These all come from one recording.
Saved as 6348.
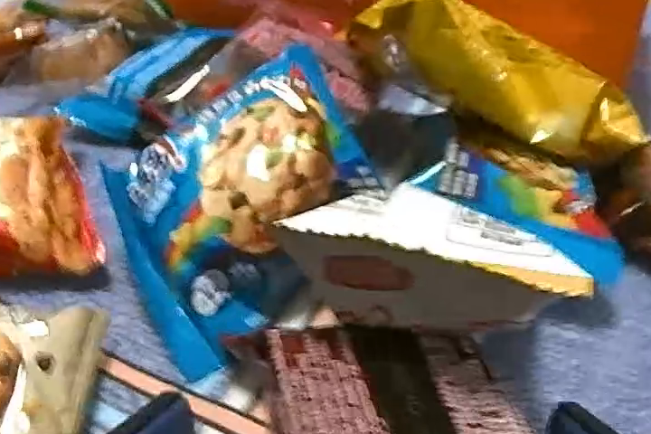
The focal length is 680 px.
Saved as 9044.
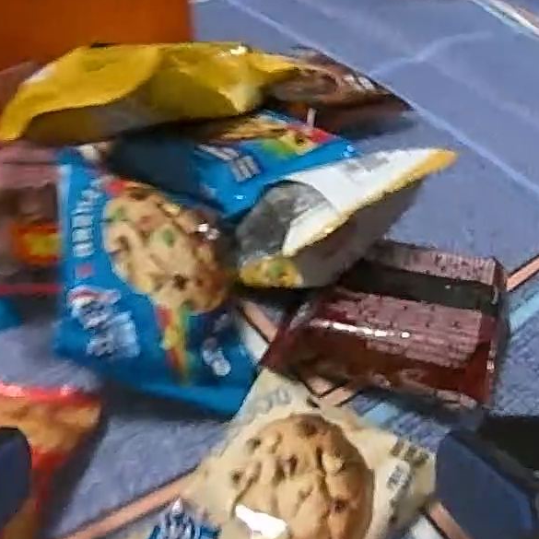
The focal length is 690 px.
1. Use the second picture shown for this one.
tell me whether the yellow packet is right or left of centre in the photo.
left
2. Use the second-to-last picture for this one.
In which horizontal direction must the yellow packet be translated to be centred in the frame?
left
